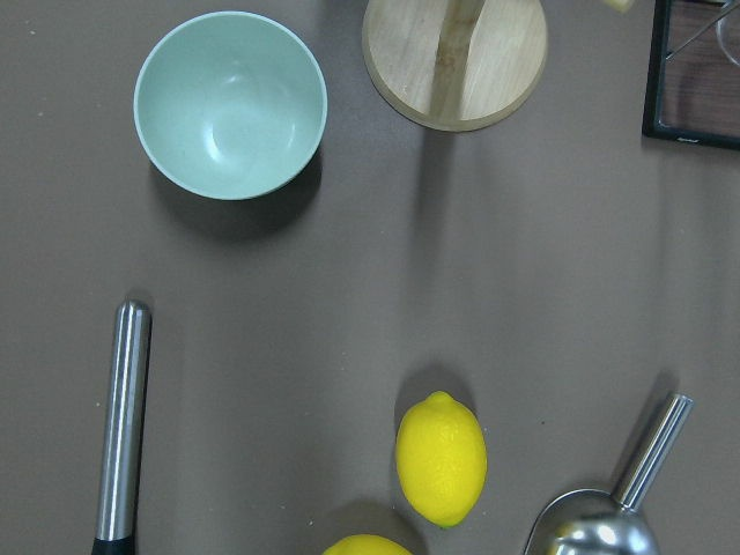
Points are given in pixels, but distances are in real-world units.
As the crow flies, the spot at pixel 394,398 to the spot at pixel 390,519 is 9 centimetres.
The camera is separated from the spot at pixel 171,435 by 41 centimetres.
Looking through the camera, the spot at pixel 563,508 is about 41 centimetres away.
The camera is separated from the spot at pixel 390,519 by 41 centimetres.
From the viewpoint of this photo, the spot at pixel 26,340 is 41 centimetres away.
Seen from the camera, the spot at pixel 50,479 lies at a depth of 41 centimetres.
From the lens, the spot at pixel 394,398 is about 42 centimetres away.
From the lens, the spot at pixel 634,157 is about 43 centimetres away.
